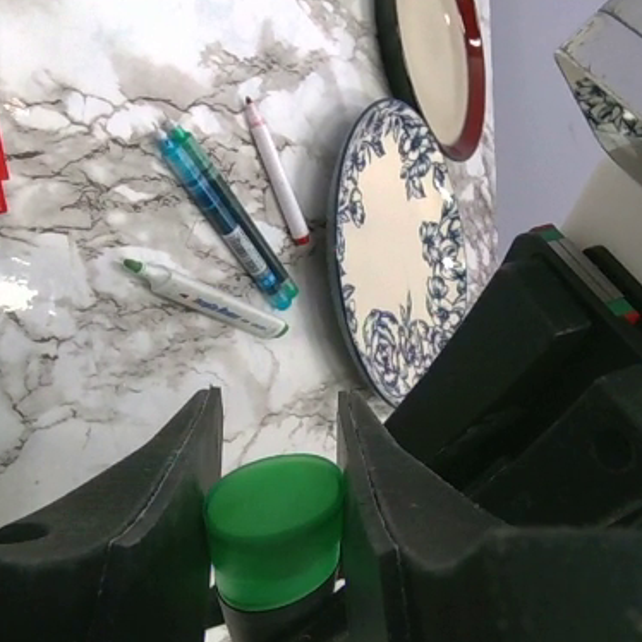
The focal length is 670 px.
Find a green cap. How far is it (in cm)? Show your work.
Location: (277, 507)
Edge pixels: (274, 457), (274, 606)
Apparent span = 606 - 457 = 149 px
Physical span: about 2.9 cm
Distance from the camera = focal length * physical span / apparent span = 670 * 2.9 / 149 = 13.0 cm
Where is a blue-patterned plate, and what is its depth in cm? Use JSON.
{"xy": [395, 227], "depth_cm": 48.7}
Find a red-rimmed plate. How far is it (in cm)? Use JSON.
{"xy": [426, 9], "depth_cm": 56.2}
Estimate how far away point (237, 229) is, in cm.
32.9
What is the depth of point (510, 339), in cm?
13.9
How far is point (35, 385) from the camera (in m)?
0.242
